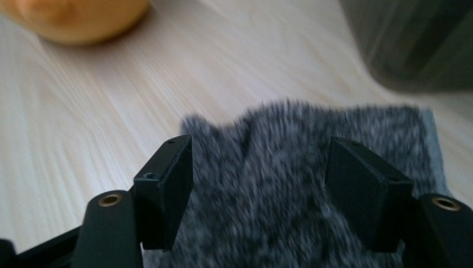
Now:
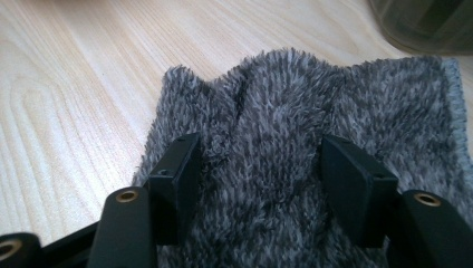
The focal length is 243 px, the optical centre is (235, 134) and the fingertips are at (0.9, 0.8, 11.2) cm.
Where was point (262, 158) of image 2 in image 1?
[264, 198]
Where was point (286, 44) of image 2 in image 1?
[285, 88]
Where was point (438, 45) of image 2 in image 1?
[422, 84]
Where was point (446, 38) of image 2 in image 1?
[429, 78]
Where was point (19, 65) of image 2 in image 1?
[59, 113]
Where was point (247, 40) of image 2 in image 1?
[251, 85]
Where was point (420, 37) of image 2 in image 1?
[405, 77]
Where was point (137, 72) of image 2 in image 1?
[157, 117]
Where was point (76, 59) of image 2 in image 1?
[105, 106]
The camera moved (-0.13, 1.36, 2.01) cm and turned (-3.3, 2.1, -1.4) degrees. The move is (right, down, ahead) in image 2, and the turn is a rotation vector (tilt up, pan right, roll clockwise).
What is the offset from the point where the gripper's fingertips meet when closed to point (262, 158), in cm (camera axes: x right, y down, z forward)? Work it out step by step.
In image 1: (264, 198)
Lens distortion: small
Corrected for the turn = (264, 198) rotated by (3.3, -2.1, 1.4) degrees = (253, 184)
Shift in y = 184 − 158 = 26 px
Pixels from centre = 184 − 134 = 50 px
Depth = (focal length × move down − pixels from centre × move ahead) ÷ shift = (243 × 1.36 − 50 × 2.01) ÷ 26 = (330.48 − 100.5) ÷ 26 = 229.98 ÷ 26 = 8.8 cm
Right of the camera = (x − centre x) × depth ÷ focal length = (262 − 235) × 8.8 ÷ 243 = 1.0 cm
Down from the camera = (y − centre y) × depth ÷ focal length = (158 − 134) × 8.8 ÷ 243 = 0.9 cm
From the fingertips = (right, down, depth) − fingertips = (1.0, 0.9, 8.8) − (0.9, 0.8, 11.2) = (0.1, 0.1, -2.4) cm
Between the fingers? yes
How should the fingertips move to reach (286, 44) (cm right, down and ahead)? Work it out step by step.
In image 1: (285, 88)
Lens distortion: small
Corrected for the turn = (285, 88) rotated by (3.3, -2.1, 1.4) degrees = (278, 75)
Shift in y = 75 − 44 = 31 px
Pixels from centre = 75 − 134 = -59 px
Depth = (focal length × move down − pixels from centre × move ahead) ÷ shift = (243 × 1.36 − (-59) × 2.01) ÷ 31 = (330.48 − (-118.59)) ÷ 31 = 449.07 ÷ 31 = 14.5 cm
Right of the camera = (x − centre x) × depth ÷ focal length = (286 − 235) × 14.5 ÷ 243 = 3.0 cm
Down from the camera = (y − centre y) × depth ÷ focal length = (44 − 134) × 14.5 ÷ 243 = -5.4 cm
From the fingertips = (right, down, depth) − fingertips = (3.0, -5.4, 14.5) − (0.9, 0.8, 11.2) = (2.1, -6.2, 3.3) cm
Between the fingers? no
